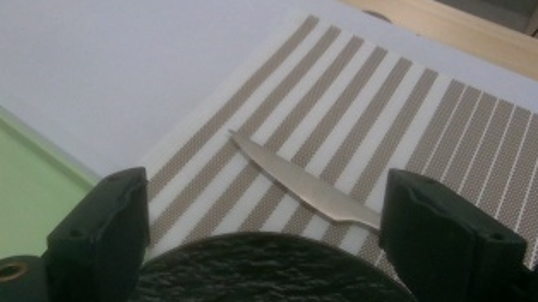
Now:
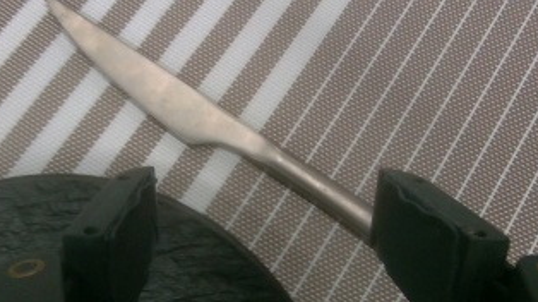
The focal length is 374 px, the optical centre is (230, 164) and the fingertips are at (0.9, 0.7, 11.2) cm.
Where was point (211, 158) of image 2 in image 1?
[348, 232]
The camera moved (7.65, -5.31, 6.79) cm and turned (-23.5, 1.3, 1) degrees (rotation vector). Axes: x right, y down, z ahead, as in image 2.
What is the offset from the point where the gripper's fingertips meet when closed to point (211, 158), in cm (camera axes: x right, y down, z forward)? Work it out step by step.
Same point in image 1: (348, 232)
Lens distortion: small
With the camera's turn undone = (348, 232) rotated by (23.5, -1.3, -1) degrees = (340, 74)
Disparity in x = 340 - 211 = 129 px
Pixels from centre = 340 - 230 = 110 px
Depth = (focal length · move right - pixels from centre · move ahead) / disparity = (374 · 7.65 - 110 · 6.79) / 129 = (2861.1 - 746.9) / 129 = 2114.2 / 129 = 16.4 cm
Right of the camera = (x - centre x) · depth / focal length = (211 - 230) · 16.4 / 374 = -0.8 cm
Down from the camera = (y - centre y) · depth / focal length = (158 - 164) · 16.4 / 374 = -0.3 cm
Offset = (right, down, depth) - fingertips = (-0.8, -0.3, 16.4) - (0.9, 0.7, 11.2) = (-1.7, -1.0, 5.2) cm
Is that point where the fingertips would close? no
